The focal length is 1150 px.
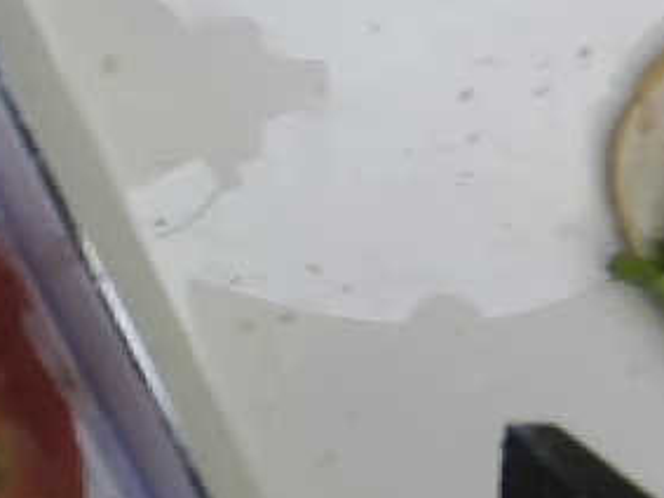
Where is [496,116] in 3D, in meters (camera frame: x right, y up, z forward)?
(0.035, 0.028, 0.250)

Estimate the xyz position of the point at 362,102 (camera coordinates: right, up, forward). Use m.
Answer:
(0.006, 0.031, 0.243)

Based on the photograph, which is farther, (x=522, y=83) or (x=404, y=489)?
(x=404, y=489)

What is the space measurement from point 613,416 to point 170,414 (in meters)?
0.105

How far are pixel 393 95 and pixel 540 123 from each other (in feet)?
0.109

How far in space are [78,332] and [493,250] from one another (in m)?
0.093

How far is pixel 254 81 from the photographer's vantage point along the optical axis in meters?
0.238

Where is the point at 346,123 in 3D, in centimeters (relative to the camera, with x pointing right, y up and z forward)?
(0.3, 2.7, 24.4)

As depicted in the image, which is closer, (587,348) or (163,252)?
(163,252)

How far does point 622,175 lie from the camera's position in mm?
252

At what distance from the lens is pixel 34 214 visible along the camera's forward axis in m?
0.234

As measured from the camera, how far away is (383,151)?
24.7 centimetres

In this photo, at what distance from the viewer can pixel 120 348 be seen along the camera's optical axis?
0.240 meters

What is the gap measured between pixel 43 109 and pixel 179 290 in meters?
0.048

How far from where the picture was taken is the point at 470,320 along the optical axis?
0.860 ft

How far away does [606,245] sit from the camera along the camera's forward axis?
0.263m

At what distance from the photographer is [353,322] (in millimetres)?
257

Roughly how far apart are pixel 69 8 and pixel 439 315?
4.13 inches

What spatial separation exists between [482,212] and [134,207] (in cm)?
7.6

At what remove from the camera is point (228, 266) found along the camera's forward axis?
0.248 meters
